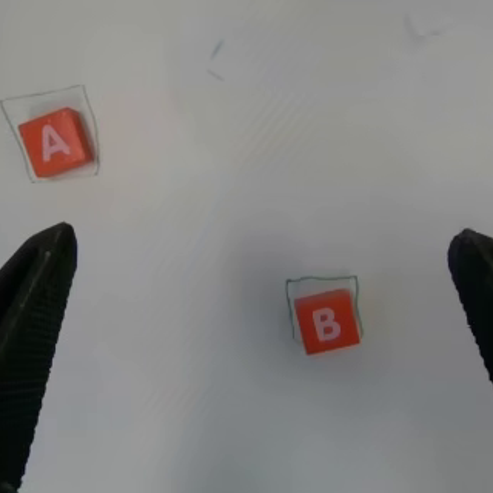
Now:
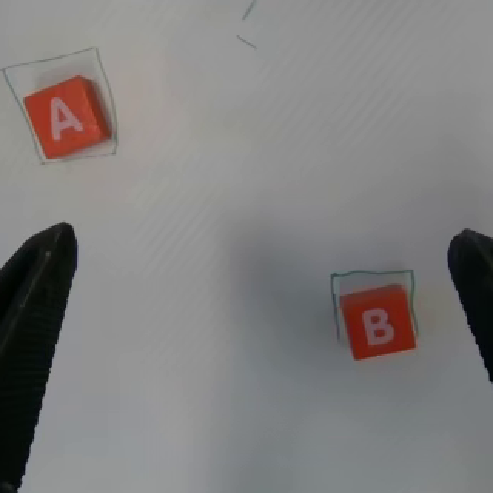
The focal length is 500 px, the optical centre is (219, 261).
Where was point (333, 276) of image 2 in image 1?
[288, 281]
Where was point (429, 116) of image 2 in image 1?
[365, 144]
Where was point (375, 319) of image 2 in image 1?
[323, 318]
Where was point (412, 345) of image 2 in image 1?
[356, 341]
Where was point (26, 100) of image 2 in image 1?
[20, 128]
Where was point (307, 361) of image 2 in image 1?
[266, 358]
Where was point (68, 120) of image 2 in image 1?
[57, 145]
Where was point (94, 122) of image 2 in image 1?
[80, 147]
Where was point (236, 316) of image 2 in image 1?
[203, 318]
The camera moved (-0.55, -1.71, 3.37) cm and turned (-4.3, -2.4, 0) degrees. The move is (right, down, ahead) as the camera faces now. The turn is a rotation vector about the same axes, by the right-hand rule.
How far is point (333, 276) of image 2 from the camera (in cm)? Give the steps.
Match in image 1: (288, 281)
Lens distortion: small
Corrected for the turn = (288, 281) rotated by (4.3, 2.4, 0) degrees = (309, 243)
Shift in y = 243 − 276 = -33 px
Pixels from centre = 243 − 261 = -18 px
Depth = (focal length × move down − pixels from centre × move ahead) / shift = (500 × (-1.71) − (-18) × 3.37) / (-33) = (-855 − (-60.66)) / (-33) = -794.34 / (-33) = 24.1 cm
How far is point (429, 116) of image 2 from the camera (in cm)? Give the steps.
Match in image 1: (365, 144)
Lens distortion: small
Corrected for the turn = (365, 144) rotated by (4.3, 2.4, 0) degrees = (391, 102)
Shift in x = 391 − 429 = -38 px
Pixels from centre = 391 − 219 = 172 px
Depth = (focal length × move right − pixels from centre × move ahead) / shift = (500 × (-0.55) − 172 × 3.37) / (-38) = (-275 − 579.64) / (-38) = -854.64 / (-38) = 22.5 cm
